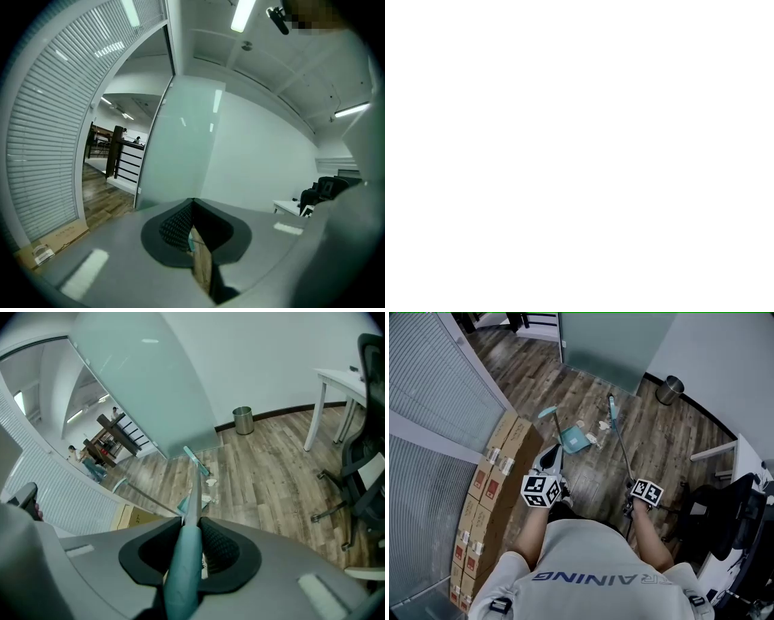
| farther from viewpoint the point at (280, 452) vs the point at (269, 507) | The point at (280, 452) |
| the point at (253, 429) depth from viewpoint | 118.3cm |
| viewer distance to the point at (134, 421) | 116.4cm |
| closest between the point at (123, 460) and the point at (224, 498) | The point at (224, 498) |
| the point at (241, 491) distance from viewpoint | 83.1cm |
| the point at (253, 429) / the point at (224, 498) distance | 97.9cm |
